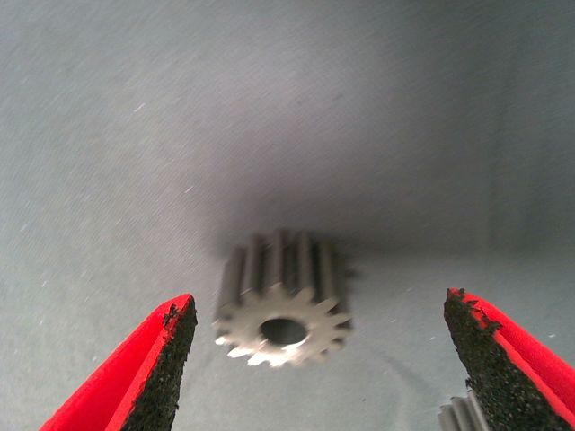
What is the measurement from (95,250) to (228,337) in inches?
2.17

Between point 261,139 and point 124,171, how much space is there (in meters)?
0.040

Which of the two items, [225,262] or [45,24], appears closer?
[45,24]

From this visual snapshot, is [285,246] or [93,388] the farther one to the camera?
[285,246]

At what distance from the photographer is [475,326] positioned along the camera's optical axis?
85 mm

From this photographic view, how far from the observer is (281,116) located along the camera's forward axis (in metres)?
0.086

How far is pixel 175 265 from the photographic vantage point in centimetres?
11.6

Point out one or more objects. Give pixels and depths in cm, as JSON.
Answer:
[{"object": "smaller gear", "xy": [285, 309], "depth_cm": 8.9}]

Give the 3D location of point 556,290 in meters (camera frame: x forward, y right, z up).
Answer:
(0.120, 0.093, -0.028)

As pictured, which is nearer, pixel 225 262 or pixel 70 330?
pixel 225 262

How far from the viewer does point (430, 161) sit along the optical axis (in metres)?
0.092

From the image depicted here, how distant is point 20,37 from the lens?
0.077 metres

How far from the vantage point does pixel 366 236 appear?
0.108m

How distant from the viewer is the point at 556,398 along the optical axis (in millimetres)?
61

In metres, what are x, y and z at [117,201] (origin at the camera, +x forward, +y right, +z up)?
(0.102, -0.052, 0.003)

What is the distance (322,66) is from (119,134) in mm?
55

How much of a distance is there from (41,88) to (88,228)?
0.142ft

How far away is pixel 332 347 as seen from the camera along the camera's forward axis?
97 mm
